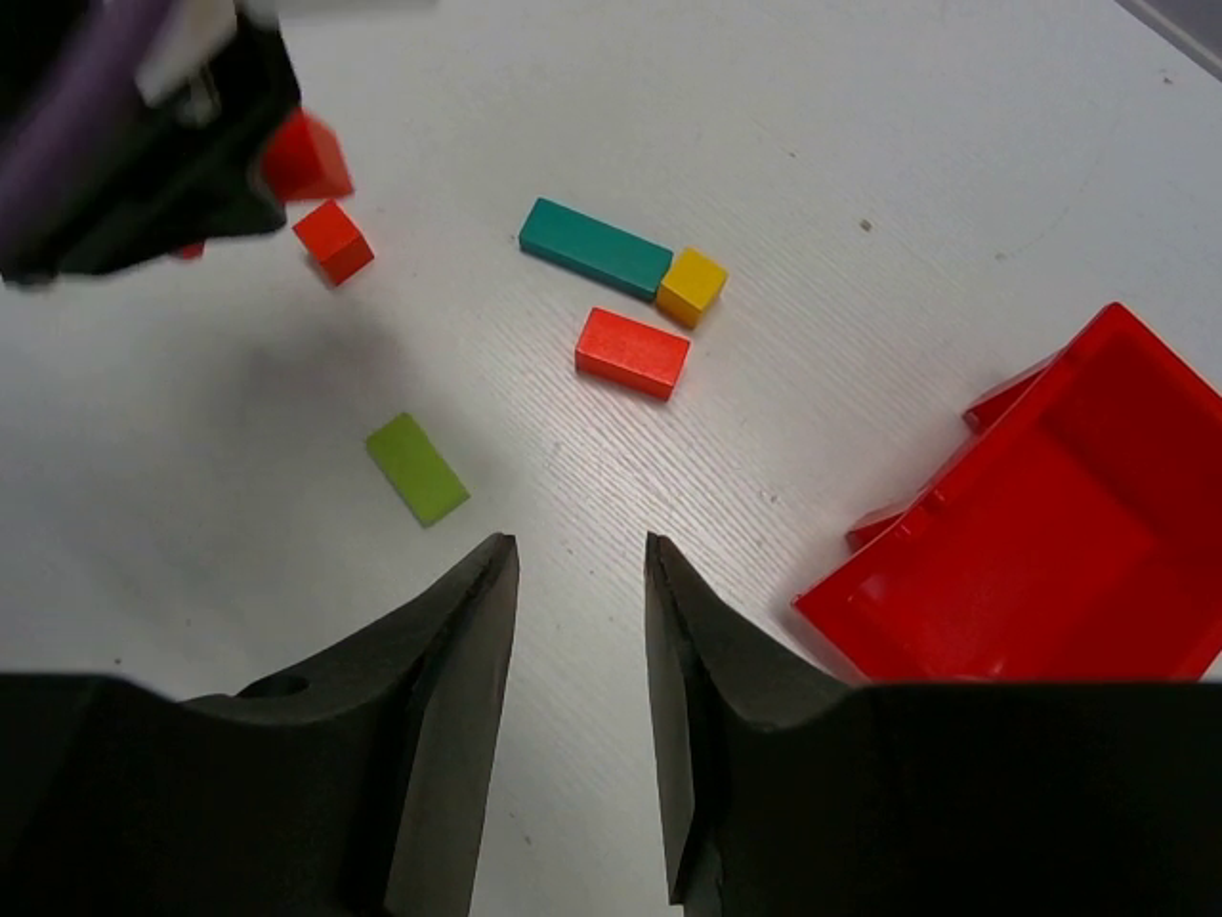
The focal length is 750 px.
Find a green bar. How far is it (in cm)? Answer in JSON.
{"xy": [558, 234], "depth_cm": 37.6}
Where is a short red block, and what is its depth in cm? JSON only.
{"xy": [329, 234], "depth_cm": 35.8}
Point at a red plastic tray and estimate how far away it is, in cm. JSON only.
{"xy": [1058, 553], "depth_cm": 36.2}
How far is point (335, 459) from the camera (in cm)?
36.0
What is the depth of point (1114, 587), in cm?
35.6
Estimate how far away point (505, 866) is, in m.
0.326
